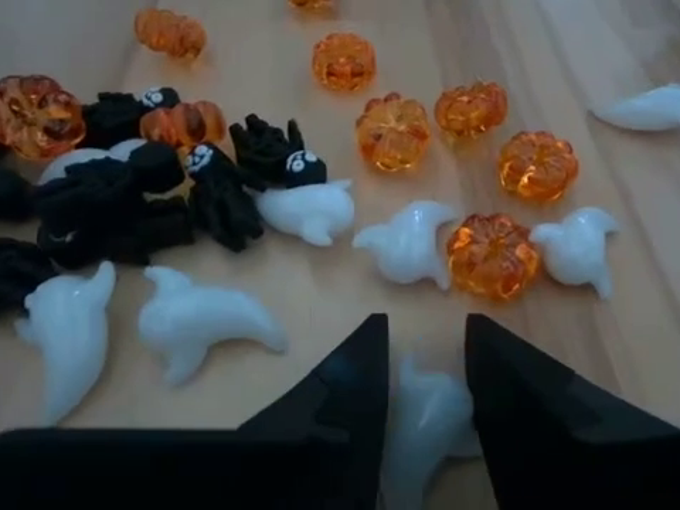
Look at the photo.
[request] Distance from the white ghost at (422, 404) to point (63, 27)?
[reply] Close to 7.8 inches.
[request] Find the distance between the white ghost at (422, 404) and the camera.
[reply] Depth: 3.8 inches.
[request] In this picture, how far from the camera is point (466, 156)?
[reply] 5.7 inches from the camera.
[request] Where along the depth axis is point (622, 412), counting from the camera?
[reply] 2.3 inches, roughly.
